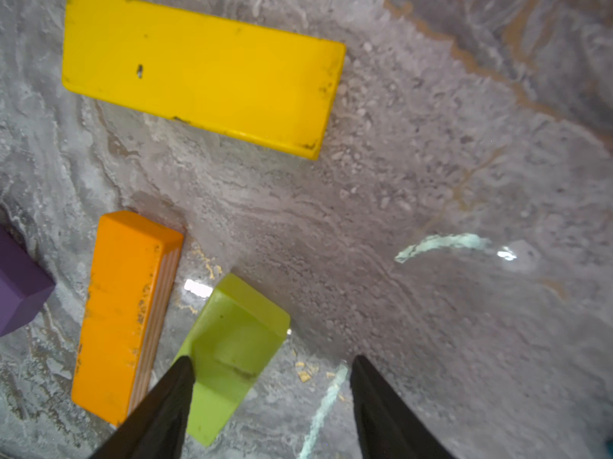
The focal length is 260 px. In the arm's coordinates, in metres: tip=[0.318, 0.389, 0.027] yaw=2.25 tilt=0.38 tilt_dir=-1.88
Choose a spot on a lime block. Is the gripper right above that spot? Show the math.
Lime block: at (239, 338)
Going straight down, the gripper lands at: (270, 372)
Gap right in the picture: about -0.011 m
Gap up in the picture: about 0.013 m
Picture right, in the arm's axes = (cos(yaw), sin(yaw)) = (cos(2.25), sin(2.25)) = (-0.628, 0.778)
Picture up, in the arm's axes = (-sin(yaw), cos(yaw)) = (-0.778, -0.628)
Move = gap right * picture right + gap up * picture up = -0.011 * (-0.628, 0.778) + 0.013 * (-0.778, -0.628) = (-0.003, -0.017) m
New position = tip + move = (0.318, 0.389) + (-0.003, -0.017) = (0.315, 0.372) m
Length of the move = sqrt((-0.003)^2 + (-0.017)^2) = 0.017 m
Lined up (within 0.02 m)? 0.017 < 0.02, so yes
